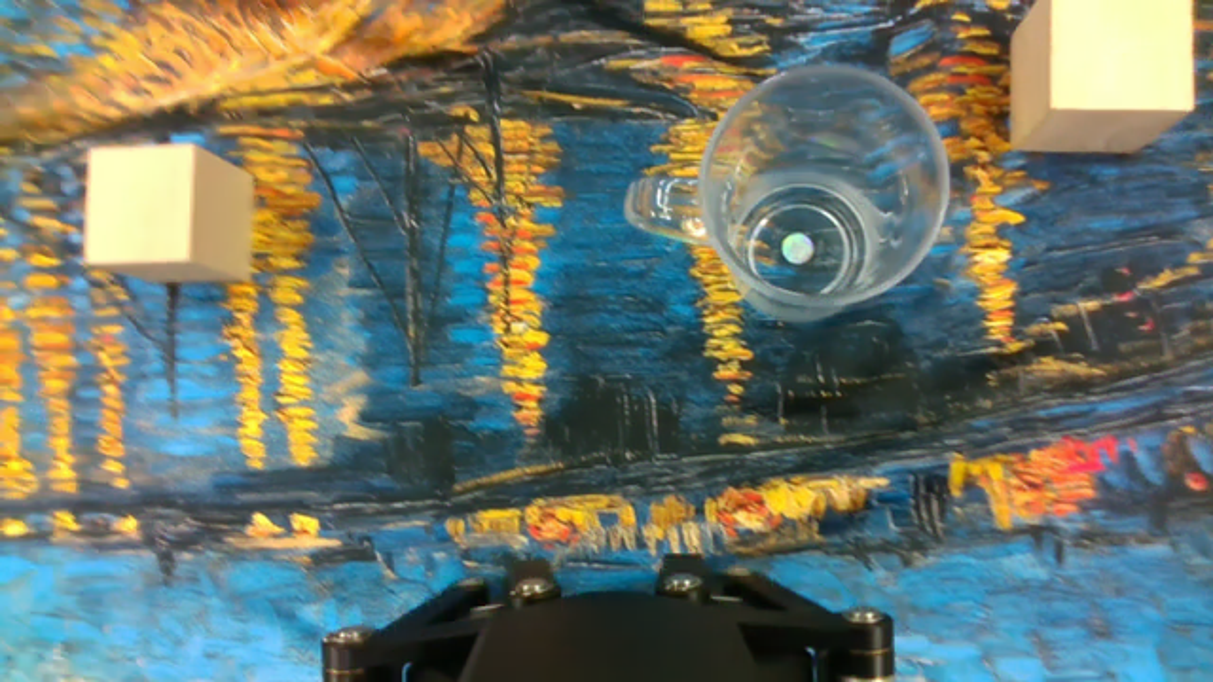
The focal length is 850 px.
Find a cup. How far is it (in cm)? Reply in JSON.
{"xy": [821, 186], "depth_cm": 44.4}
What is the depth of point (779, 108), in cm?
35.3
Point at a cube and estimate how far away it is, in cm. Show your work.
Position in the image: (169, 209)
Opposite edges: (168, 144), (168, 283)
Apparent size = 283 − 144 = 139 px
Physical size ≈ 7.6 cm
Depth = focal length × physical size ÷ apparent size = 850 × 7.6 ÷ 139 = 46.5 cm
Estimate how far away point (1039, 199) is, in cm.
43.6
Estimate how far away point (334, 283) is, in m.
0.484
